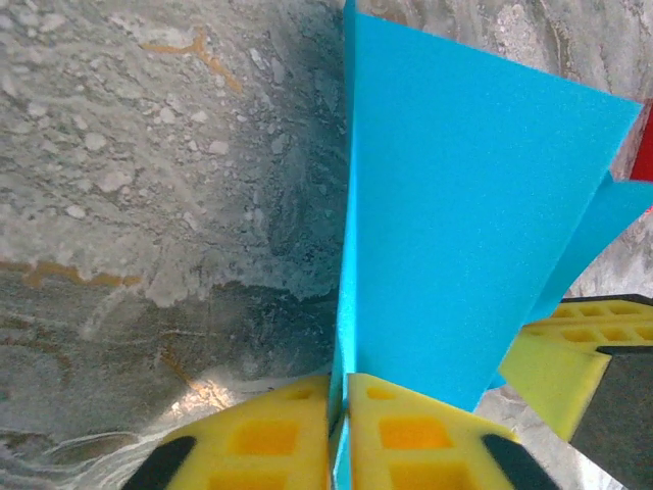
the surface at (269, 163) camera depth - 9.9 cm.
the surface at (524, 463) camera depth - 5.5 cm.
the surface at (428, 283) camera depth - 10.5 cm.
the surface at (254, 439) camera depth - 6.9 cm.
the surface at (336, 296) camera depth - 12.1 cm.
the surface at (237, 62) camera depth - 8.9 cm.
